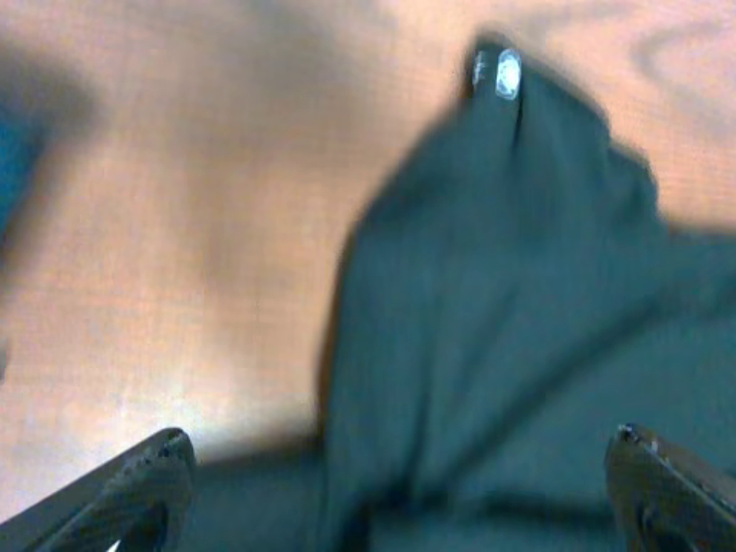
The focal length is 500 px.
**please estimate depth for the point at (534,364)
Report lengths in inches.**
approximately 11.4 in

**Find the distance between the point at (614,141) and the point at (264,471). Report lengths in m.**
approximately 0.297 m

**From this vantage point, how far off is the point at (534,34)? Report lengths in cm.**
approximately 32.0 cm

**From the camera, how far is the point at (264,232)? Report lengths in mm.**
approximately 266 mm

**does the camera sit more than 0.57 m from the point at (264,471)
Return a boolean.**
false

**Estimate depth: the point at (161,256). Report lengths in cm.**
approximately 25.3 cm

